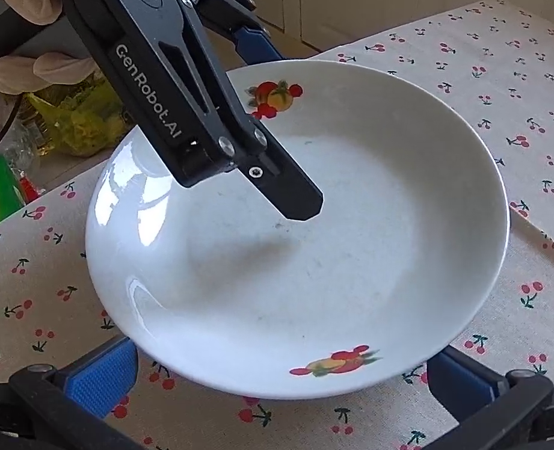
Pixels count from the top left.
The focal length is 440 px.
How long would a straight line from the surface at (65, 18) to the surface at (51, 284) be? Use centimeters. Looks like 15.1 cm.
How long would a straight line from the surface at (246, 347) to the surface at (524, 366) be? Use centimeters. Looks like 14.0 cm.
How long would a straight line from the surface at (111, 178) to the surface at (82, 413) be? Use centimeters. Looks like 11.7 cm.
